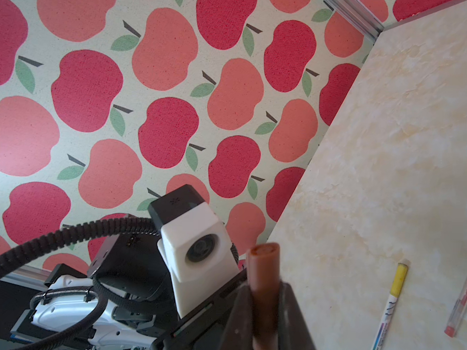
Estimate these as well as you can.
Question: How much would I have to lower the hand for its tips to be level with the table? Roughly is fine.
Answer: ~28 centimetres

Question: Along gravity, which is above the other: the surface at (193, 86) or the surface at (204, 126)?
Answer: the surface at (193, 86)

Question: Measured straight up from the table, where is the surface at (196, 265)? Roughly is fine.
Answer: ~30 centimetres

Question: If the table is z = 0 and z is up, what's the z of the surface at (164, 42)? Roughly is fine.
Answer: ~48 centimetres

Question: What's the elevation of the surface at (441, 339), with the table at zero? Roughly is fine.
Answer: ~0 centimetres

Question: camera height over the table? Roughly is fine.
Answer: ~33 centimetres

